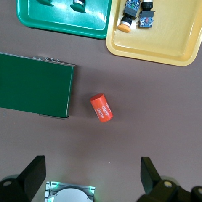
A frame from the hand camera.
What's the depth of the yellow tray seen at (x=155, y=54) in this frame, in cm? 47.2 cm.
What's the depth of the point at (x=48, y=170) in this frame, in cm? 63.0 cm.
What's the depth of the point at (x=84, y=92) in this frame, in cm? 52.4 cm.
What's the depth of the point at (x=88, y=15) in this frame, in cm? 44.7 cm.
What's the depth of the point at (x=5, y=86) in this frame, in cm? 44.2 cm.
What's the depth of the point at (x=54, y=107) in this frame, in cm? 46.6 cm.
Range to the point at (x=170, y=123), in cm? 56.4 cm.
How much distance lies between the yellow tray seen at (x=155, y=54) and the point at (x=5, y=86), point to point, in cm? 42.8 cm.
